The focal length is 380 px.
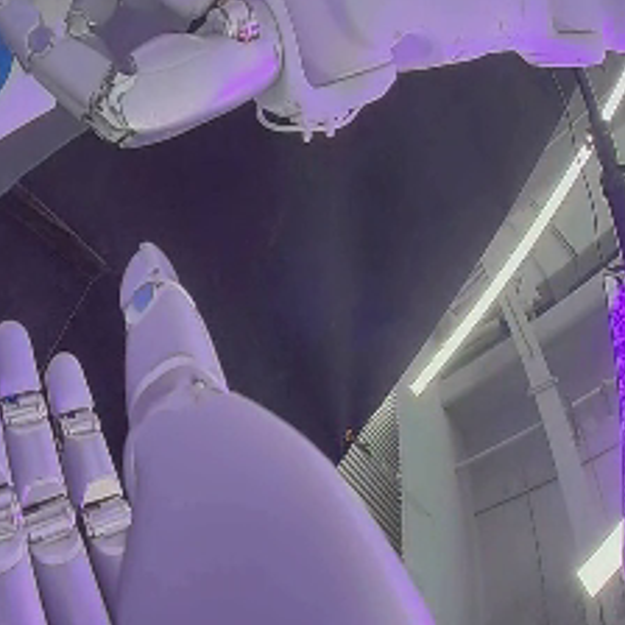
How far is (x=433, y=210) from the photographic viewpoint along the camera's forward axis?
1064mm

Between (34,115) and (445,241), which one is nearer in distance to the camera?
(34,115)

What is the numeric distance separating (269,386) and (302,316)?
0.646ft

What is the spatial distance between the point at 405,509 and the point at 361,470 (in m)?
0.411

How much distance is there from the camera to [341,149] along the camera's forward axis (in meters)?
0.942

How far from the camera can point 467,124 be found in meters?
1.013

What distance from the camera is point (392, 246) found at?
1.065 meters

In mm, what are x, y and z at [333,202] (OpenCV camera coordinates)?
(59, -225, 984)

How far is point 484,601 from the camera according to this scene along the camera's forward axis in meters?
2.200

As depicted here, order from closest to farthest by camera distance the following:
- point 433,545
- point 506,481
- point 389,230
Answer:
point 389,230
point 433,545
point 506,481

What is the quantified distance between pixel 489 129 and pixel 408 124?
26.8cm

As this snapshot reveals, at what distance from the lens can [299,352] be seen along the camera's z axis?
109.7cm

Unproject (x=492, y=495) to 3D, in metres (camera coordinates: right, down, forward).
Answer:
(1.363, 0.960, 2.540)

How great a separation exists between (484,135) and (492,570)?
2263mm

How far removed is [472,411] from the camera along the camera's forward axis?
296.9 centimetres

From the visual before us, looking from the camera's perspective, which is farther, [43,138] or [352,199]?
[352,199]

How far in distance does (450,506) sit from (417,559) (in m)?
0.729

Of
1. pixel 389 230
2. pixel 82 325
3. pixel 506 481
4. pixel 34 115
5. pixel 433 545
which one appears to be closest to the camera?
pixel 34 115

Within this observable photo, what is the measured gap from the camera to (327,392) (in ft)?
3.819

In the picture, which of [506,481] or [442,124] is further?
[506,481]

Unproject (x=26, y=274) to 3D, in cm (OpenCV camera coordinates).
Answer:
(-72.3, -11.5, 79.1)

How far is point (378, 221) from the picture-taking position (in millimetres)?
1030

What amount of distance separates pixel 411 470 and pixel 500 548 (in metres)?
0.978
